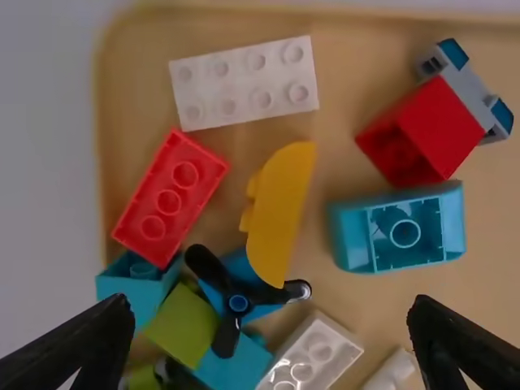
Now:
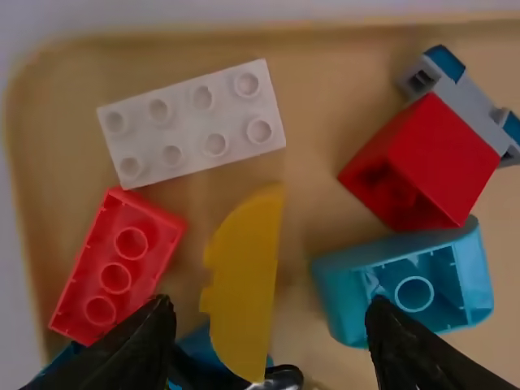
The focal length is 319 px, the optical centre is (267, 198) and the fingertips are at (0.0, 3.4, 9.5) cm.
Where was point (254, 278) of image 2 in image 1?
[285, 206]
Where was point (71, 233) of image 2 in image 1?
[133, 164]
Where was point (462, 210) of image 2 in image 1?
[450, 169]
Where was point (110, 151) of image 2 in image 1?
[175, 99]
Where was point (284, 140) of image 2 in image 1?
[317, 103]
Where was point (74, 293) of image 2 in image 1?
[132, 212]
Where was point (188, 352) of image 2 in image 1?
[222, 265]
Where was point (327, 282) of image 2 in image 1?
[338, 220]
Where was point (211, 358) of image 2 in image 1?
[242, 271]
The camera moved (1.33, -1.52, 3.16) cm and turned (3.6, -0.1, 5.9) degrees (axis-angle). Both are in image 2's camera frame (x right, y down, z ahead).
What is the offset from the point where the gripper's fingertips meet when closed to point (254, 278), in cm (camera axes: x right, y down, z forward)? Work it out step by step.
Match in image 1: (285, 206)
Lens distortion: small
Corrected for the turn = (285, 206) rotated by (-3.6, 0.1, -5.9) degrees = (287, 224)
Parallax in y = 224 - 278 = -54 px
Pixels from centre = 224 - 198 = 26 px
Depth = (focal length * move down - pixels from centre * move ahead) / parallax = (319 * (-1.52) - 26 * 3.16) / (-54) = (-484.88 - 82.16) / (-54) = -567.04 / (-54) = 10.5 cm
Right of the camera = (x - centre x) * depth / focal length = (254 - 267) * 10.5 / 319 = -0.4 cm
Down from the camera = (y - centre y) * depth / focal length = (278 - 198) * 10.5 / 319 = 2.6 cm
From the fingertips = (right, down, depth) - fingertips = (-0.4, 2.6, 10.5) - (0.0, 3.4, 9.5) = (-0.4, -0.8, 1.0) cm
Between the fingers? maybe
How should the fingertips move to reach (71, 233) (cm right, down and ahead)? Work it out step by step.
Match in image 1: (133, 164)
Lens distortion: small
Corrected for the turn = (133, 164) rotated by (-3.6, 0.1, -5.9) degrees = (132, 198)
Parallax in x = 132 - 71 = 61 px
Pixels from centre = 132 - 267 = -135 px
Depth = (focal length * move right - pixels from centre * move ahead) / parallax = (319 * 1.33 - (-135) * 3.16) / 61 = (424.27 - (-426.6)) / 61 = 850.87 / 61 = 13.9 cm
Right of the camera = (x - centre x) * depth / focal length = (71 - 267) * 13.9 / 319 = -8.5 cm
Down from the camera = (y - centre y) * depth / focal length = (233 - 198) * 13.9 / 319 = 1.5 cm
From the fingertips = (right, down, depth) - fingertips = (-8.5, 1.5, 13.9) - (0.0, 3.4, 9.5) = (-8.5, -1.9, 4.4) cm
Between the fingers? no
